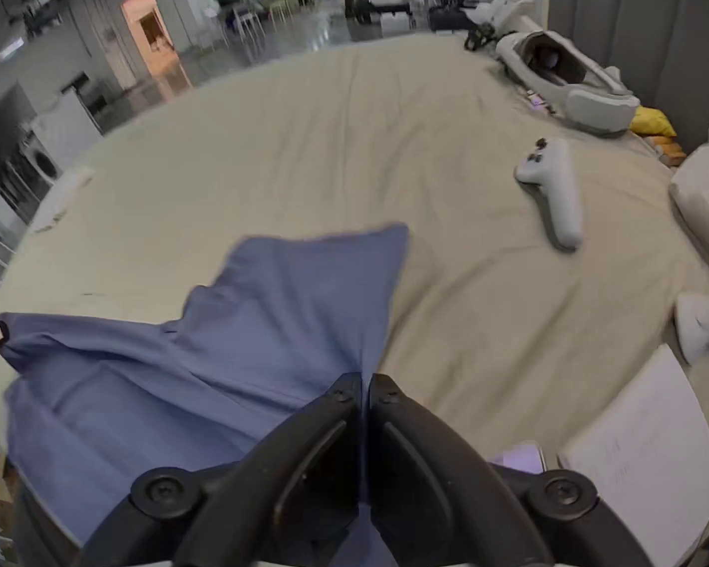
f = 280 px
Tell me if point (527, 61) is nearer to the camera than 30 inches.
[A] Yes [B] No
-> [A] Yes
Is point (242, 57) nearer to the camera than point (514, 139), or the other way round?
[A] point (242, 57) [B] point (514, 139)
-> [B] point (514, 139)
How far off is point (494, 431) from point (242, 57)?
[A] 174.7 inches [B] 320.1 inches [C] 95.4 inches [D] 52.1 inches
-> [A] 174.7 inches
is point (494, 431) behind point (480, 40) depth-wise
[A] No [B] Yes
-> [A] No
